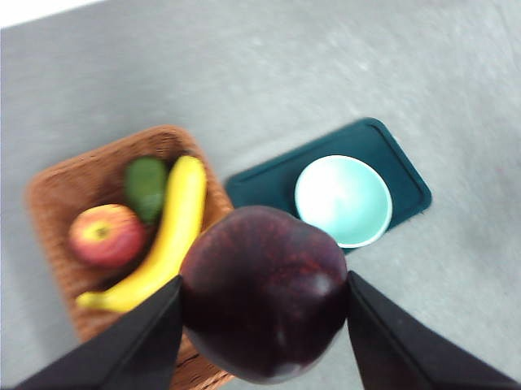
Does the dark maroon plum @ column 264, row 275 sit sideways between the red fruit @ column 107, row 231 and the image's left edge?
no
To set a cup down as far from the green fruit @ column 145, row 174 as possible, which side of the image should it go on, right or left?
right
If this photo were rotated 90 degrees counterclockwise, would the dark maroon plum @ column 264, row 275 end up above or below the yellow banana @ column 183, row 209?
above
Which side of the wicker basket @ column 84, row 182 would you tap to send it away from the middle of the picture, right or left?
right
